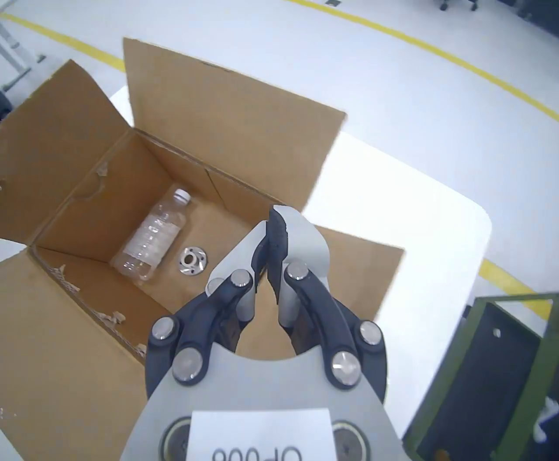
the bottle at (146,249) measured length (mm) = 185
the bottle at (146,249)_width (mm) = 63
